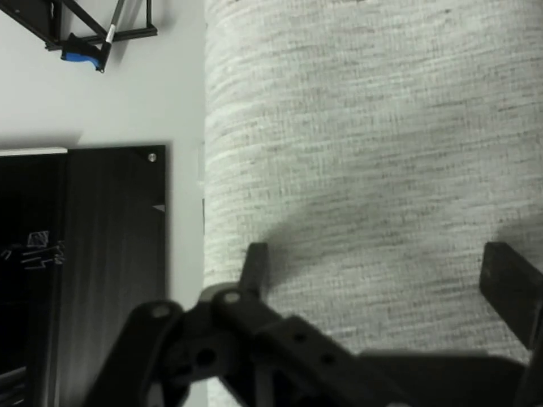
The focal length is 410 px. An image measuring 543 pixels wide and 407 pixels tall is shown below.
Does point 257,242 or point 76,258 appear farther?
point 76,258

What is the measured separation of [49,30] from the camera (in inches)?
55.12

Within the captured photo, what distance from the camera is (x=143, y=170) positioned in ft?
4.419

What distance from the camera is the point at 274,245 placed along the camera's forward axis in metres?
0.169

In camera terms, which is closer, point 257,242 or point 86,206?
point 257,242

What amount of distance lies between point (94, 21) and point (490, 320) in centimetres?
152.4

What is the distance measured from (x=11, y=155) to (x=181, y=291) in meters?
0.731

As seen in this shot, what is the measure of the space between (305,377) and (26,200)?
1.515 meters

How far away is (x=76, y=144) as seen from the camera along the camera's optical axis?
55.18 inches

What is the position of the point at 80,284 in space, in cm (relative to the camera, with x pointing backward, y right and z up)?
(-130.2, -58.3, -24.7)

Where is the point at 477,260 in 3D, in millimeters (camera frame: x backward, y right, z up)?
(-162, 83, -23)

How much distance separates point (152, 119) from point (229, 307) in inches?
53.68

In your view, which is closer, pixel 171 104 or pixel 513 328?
pixel 513 328

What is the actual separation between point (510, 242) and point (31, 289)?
1.442 metres

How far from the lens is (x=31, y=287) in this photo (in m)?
1.318

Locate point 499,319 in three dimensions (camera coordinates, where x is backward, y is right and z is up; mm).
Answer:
(-154, 87, -44)

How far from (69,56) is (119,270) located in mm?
713

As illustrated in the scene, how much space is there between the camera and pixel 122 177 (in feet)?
4.427

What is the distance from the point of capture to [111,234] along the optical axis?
1.318 m

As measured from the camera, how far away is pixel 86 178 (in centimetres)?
136.2

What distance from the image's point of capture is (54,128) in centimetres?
142.2
